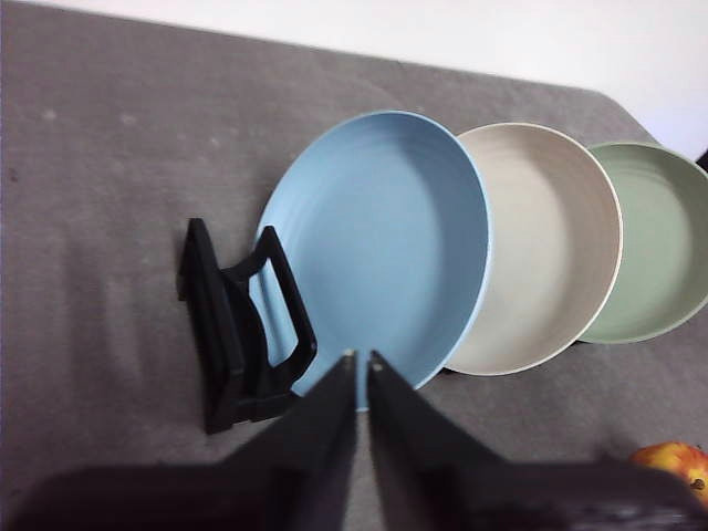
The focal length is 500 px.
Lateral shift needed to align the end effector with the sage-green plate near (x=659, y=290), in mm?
269 millimetres to the right.
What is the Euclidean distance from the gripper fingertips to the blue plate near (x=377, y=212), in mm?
240 millimetres.
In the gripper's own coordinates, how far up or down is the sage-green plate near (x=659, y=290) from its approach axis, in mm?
109 millimetres down.
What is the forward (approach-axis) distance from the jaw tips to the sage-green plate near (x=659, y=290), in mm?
305 millimetres.
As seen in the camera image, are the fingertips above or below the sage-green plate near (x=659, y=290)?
Below.
